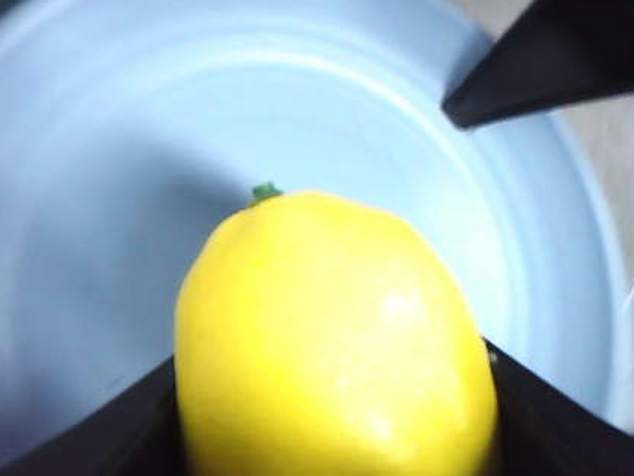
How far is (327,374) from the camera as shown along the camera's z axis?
8.9 cm

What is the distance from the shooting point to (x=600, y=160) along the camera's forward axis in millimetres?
348

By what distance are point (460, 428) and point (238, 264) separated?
0.038 m

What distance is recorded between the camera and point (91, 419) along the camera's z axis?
9.9 centimetres

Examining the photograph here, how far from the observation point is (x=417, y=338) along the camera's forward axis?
9.3cm

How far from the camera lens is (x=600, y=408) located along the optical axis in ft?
0.890

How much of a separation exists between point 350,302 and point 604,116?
0.317m

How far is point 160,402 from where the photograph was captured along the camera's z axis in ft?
0.340

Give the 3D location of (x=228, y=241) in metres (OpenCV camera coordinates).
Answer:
(-0.013, 0.001, 0.104)

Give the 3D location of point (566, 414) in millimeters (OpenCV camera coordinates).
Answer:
(35, 25, 97)

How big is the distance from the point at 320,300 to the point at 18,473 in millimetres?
42

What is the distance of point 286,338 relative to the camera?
0.298 feet

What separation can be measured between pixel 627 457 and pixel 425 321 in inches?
1.18

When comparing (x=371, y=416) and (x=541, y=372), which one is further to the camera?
(x=541, y=372)

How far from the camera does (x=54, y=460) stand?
8.8 centimetres

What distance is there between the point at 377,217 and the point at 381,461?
0.037 meters

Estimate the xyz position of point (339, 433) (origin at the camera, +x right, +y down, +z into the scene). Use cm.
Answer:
(0.3, 2.5, 8.7)

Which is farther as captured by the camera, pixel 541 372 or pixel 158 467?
pixel 541 372

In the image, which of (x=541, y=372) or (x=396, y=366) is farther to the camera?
(x=541, y=372)

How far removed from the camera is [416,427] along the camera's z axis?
8.9cm
